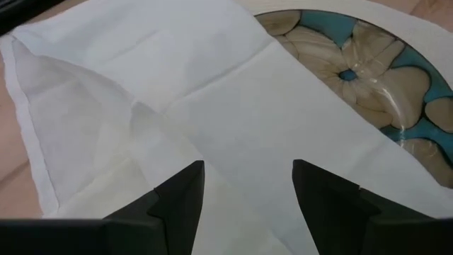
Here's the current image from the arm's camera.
Determine how far the end effector tips are from the bowl at x=354, y=64.
[1] 6.6 in
[2] 13.8 in
[3] 3.2 in
1
